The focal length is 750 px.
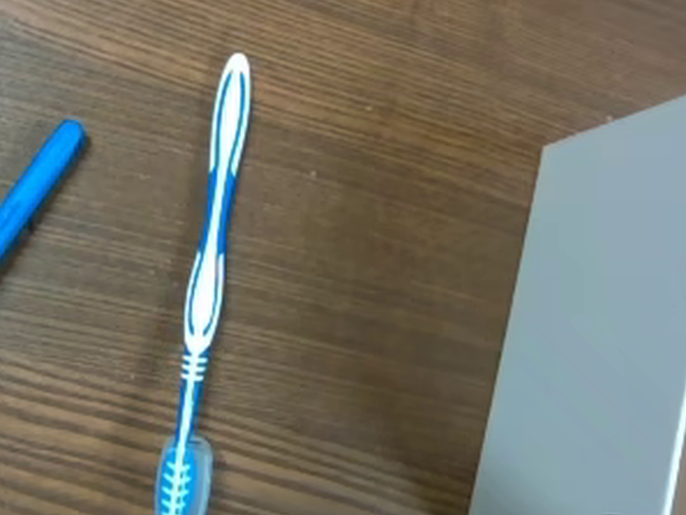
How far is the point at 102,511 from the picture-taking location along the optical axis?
0.895 feet

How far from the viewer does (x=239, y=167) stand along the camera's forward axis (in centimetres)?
30.0

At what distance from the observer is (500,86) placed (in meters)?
0.342

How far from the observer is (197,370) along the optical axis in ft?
0.920

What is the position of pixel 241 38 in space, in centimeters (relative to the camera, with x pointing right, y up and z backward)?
(-4.2, 8.9, -30.5)

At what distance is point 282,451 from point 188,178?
0.377 ft

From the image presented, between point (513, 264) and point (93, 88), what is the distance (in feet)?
0.625

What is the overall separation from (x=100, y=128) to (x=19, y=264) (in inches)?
2.41

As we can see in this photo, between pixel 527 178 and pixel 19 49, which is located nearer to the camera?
pixel 19 49

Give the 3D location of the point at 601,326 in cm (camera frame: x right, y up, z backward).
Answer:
(8.9, -2.5, -27.7)

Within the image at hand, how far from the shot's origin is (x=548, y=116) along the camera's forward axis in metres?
0.349

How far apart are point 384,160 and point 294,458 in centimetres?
12.8

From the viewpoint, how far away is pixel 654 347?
0.823 ft

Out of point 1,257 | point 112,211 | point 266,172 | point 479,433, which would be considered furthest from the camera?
point 479,433

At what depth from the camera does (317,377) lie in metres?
0.305

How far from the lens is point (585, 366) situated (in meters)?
0.280

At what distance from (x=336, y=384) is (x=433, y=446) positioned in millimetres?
50

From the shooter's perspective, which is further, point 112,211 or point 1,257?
point 112,211

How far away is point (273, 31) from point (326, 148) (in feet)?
0.173

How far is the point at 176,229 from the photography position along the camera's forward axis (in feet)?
0.951

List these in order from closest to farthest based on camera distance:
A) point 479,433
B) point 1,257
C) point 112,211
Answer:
1. point 1,257
2. point 112,211
3. point 479,433

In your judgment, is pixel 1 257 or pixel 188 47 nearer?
pixel 1 257

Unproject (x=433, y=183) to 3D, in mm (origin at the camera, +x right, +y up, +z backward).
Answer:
(37, 31, -328)
